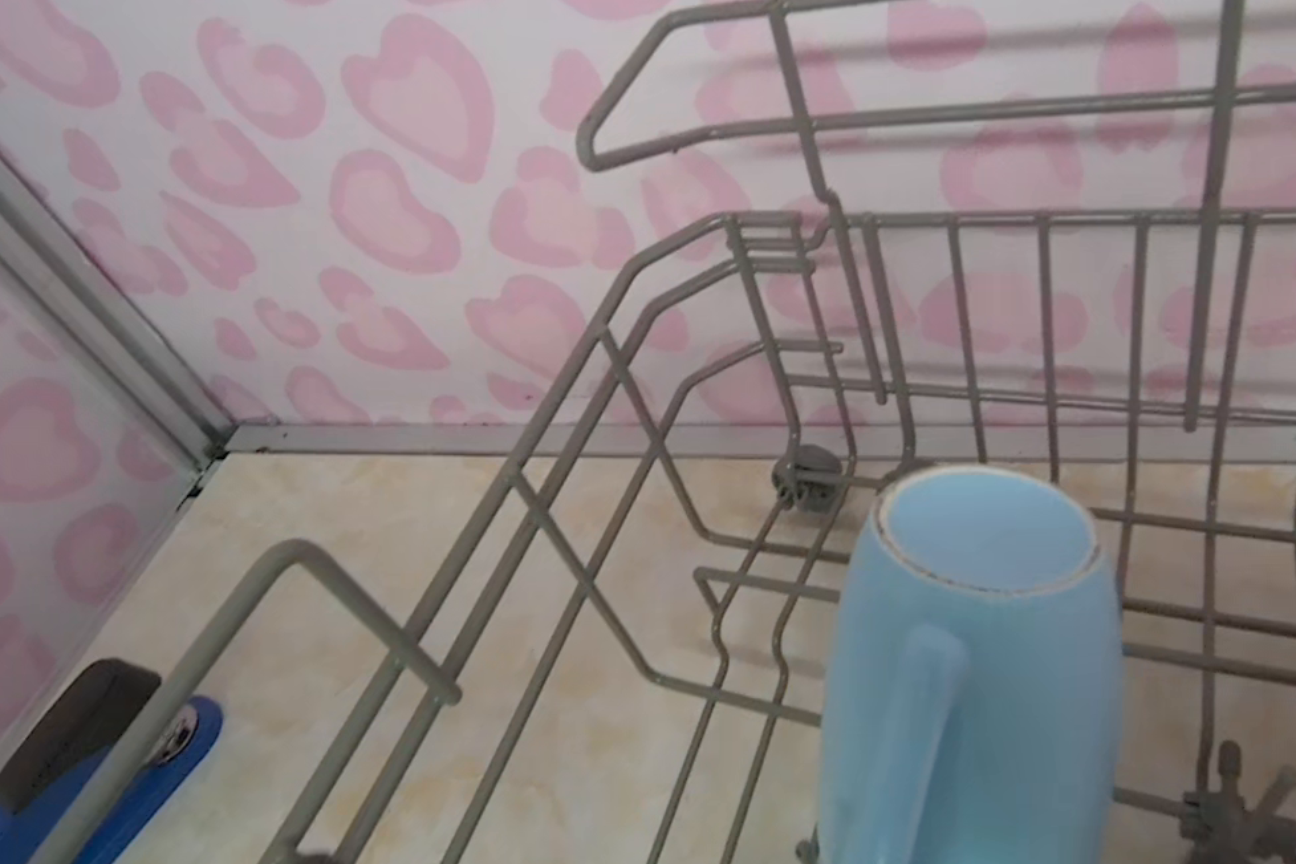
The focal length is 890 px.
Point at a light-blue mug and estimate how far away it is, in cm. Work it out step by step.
Location: (978, 647)
Endpoints: (823, 744), (1114, 760)
Span in pixels = √((1114 - 823)² + (760 - 744)²) = 291 px
Physical span ≈ 7.1 cm
Distance from the camera = focal length × physical span / span in pixels = 890 × 7.1 / 291 = 21.7 cm
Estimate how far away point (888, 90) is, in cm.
35.7
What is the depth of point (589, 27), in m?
0.366
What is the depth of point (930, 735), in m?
0.198
